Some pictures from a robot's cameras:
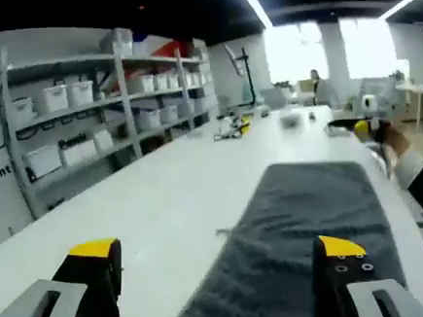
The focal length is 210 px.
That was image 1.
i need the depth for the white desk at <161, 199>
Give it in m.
0.64
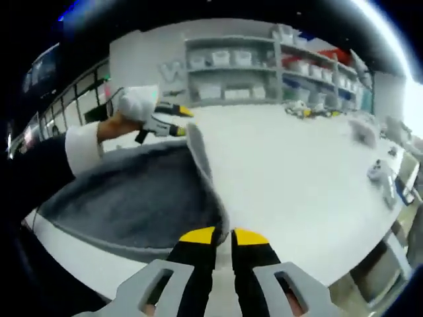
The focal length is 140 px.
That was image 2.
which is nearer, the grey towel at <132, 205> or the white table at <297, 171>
grey towel
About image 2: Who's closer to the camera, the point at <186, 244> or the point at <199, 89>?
point at <186, 244>
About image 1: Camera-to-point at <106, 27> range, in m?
2.63
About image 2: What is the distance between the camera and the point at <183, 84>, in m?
2.38
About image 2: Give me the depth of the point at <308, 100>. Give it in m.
2.26
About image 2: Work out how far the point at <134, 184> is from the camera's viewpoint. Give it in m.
0.22
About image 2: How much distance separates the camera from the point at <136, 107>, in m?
0.20
